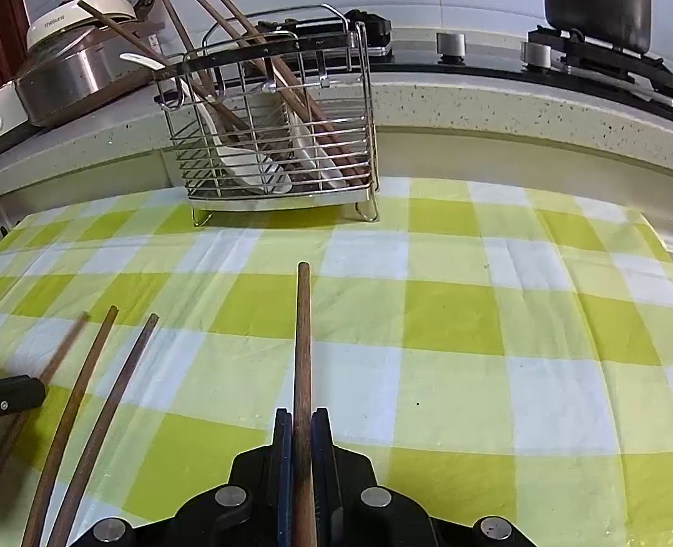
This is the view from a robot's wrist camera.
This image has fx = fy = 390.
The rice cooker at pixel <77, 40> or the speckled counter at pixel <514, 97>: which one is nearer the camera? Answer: The speckled counter is the nearer one.
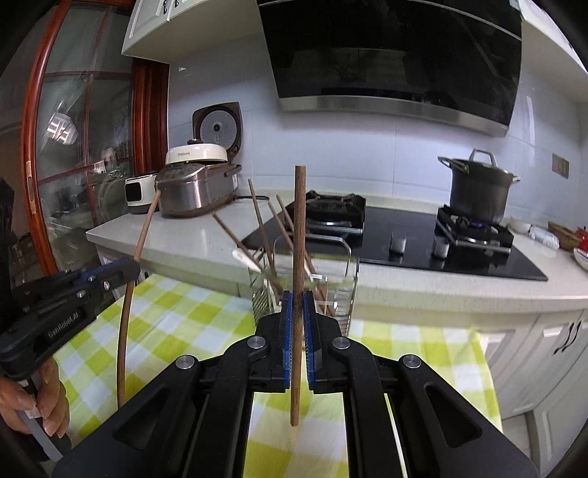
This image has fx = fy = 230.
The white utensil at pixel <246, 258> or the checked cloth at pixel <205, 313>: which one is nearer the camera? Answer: The white utensil is the nearer one.
